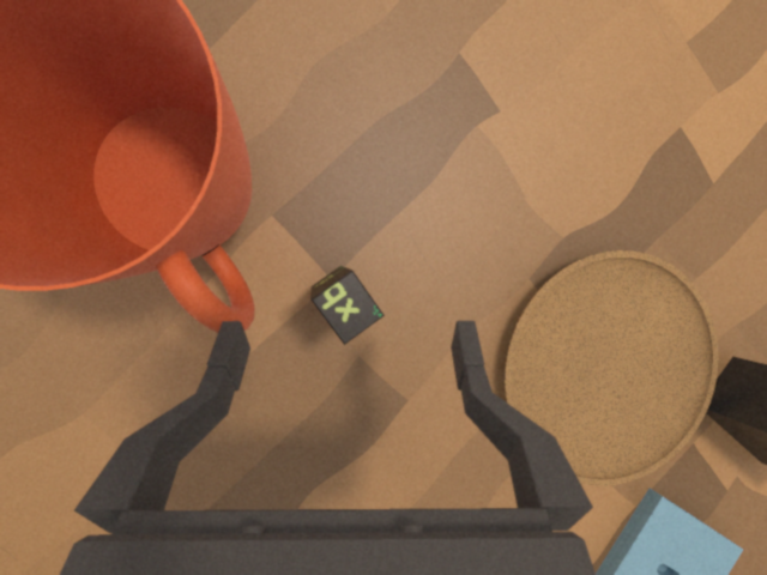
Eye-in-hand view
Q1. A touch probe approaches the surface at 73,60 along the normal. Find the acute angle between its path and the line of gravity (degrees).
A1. 85

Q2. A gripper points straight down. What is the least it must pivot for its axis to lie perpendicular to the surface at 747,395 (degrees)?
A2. 90

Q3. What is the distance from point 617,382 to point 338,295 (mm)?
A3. 211

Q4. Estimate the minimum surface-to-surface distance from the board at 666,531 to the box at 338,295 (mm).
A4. 242

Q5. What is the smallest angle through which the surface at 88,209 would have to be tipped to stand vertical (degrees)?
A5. 7

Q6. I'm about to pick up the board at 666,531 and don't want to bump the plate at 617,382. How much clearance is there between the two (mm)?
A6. 22

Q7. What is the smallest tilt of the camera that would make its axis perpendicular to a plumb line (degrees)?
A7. 79

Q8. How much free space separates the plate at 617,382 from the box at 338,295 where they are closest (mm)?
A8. 91

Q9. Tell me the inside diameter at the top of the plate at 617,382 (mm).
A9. 144

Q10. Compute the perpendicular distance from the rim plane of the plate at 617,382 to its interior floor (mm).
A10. 9

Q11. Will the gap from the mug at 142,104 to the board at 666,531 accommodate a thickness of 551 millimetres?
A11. no

